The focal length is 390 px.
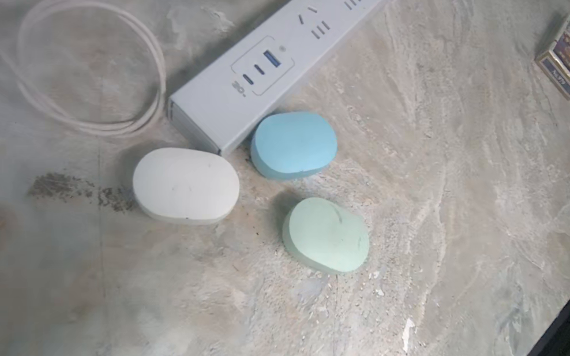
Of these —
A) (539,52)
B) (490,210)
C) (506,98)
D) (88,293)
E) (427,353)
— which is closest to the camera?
(88,293)

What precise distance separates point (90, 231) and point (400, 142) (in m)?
0.23

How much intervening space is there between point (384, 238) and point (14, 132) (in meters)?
0.24

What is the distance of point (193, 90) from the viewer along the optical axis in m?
0.25

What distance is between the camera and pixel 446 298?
0.964 feet

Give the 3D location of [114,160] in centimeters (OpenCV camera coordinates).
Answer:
(-10.2, -0.9, 25.5)

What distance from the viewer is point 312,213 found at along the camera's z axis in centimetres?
25.3

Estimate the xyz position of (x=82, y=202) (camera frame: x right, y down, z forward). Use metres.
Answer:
(-0.116, 0.014, 0.244)

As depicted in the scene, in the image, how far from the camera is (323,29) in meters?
0.29

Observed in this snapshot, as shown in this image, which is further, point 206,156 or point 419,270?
point 419,270

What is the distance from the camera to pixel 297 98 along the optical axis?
30.4 centimetres

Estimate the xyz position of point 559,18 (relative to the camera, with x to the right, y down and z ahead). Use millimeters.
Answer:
(332, -180, 438)

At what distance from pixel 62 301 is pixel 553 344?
0.38 metres

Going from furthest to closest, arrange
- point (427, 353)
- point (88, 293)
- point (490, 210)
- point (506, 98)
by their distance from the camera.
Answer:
1. point (506, 98)
2. point (490, 210)
3. point (427, 353)
4. point (88, 293)

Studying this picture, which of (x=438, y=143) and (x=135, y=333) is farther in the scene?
(x=438, y=143)

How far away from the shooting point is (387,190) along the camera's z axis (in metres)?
0.30

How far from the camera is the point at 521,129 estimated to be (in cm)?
36.9

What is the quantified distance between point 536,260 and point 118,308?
1.120 ft

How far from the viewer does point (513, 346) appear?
0.984 ft

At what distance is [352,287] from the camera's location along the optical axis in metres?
0.28

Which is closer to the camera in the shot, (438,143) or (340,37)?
(340,37)

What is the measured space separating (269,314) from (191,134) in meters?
0.12

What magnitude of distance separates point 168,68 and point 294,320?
18.2 centimetres
